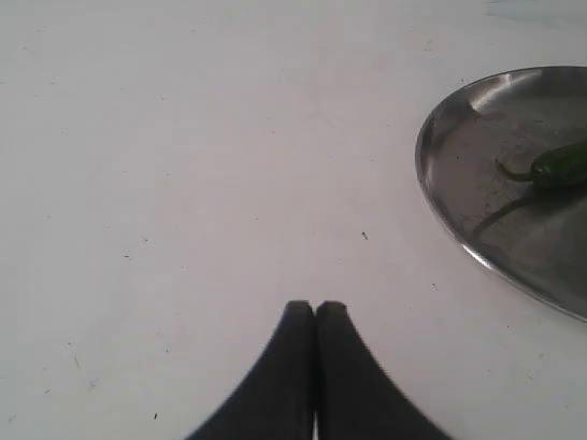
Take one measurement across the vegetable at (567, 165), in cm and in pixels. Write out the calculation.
Real size ~ 2.6 cm
Opposite edges: (562, 146), (574, 186)
Size in pixels = sqrt((574 - 562)**2 + (186 - 146)**2) = 42 px
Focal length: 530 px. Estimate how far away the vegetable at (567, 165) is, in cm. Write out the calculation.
Distance from the camera = focal length * real size / size in pixels = 530 * 2.6 / 42 = 32.8 cm
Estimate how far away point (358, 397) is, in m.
0.078
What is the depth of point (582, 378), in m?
0.240
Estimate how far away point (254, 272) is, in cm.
29.3
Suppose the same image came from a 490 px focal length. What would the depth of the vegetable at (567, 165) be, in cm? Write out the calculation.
Distance from the camera = focal length * real size / size in pixels = 490 * 2.6 / 42 = 30.3 cm
